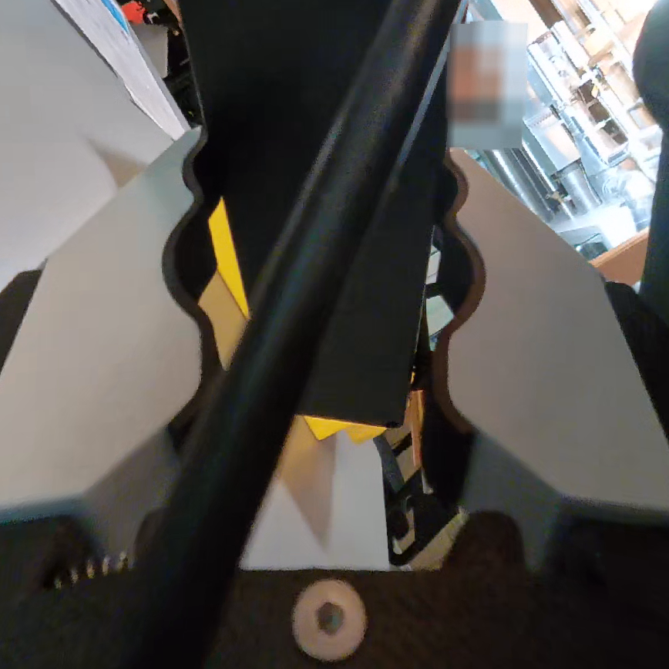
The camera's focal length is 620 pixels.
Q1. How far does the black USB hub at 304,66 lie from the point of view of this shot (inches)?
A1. 4 inches.

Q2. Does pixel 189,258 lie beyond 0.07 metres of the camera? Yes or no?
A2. Yes.

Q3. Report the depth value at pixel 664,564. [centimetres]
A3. 6 centimetres.

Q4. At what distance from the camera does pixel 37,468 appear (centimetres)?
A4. 7 centimetres.

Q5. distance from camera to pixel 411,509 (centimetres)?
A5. 183 centimetres.

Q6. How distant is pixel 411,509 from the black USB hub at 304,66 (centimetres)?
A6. 182 centimetres.

